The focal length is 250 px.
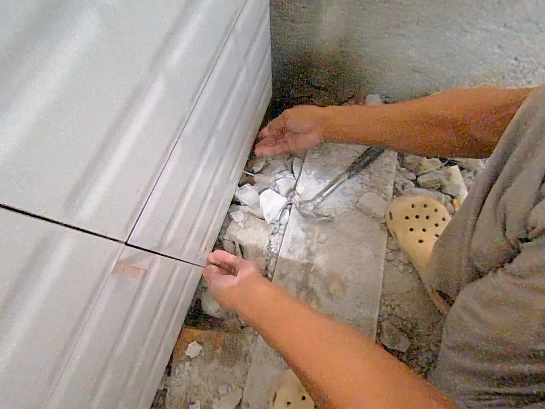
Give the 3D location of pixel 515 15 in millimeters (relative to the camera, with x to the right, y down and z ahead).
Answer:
(376, -292, 390)

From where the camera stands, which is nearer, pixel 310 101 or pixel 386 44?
pixel 386 44

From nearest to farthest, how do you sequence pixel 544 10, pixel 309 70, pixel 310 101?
pixel 544 10 < pixel 309 70 < pixel 310 101

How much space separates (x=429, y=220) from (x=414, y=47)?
0.327 metres

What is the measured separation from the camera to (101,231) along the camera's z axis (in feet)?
0.607

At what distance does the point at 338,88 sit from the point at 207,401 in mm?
693

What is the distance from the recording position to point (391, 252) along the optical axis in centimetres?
49.0

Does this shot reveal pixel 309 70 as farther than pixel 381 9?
Yes

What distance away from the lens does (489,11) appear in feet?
1.286

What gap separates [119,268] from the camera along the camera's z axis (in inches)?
8.56

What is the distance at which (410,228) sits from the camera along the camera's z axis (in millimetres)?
455

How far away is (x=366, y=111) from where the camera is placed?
0.403m

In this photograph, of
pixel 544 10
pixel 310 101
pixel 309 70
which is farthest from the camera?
pixel 310 101

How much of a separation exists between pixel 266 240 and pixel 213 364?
0.776 feet

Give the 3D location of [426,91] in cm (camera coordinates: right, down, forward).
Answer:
(33.6, -24.7, 54.9)

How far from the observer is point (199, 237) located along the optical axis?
40.0cm

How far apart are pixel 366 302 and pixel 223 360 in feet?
0.897

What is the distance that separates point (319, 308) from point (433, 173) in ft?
1.154

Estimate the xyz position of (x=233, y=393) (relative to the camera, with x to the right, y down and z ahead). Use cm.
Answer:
(-6.6, 31.7, 42.3)

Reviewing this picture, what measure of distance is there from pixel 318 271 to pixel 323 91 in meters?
0.439

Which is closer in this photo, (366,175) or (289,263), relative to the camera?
(289,263)

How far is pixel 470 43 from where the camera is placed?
0.443 meters

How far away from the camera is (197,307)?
49.8 cm
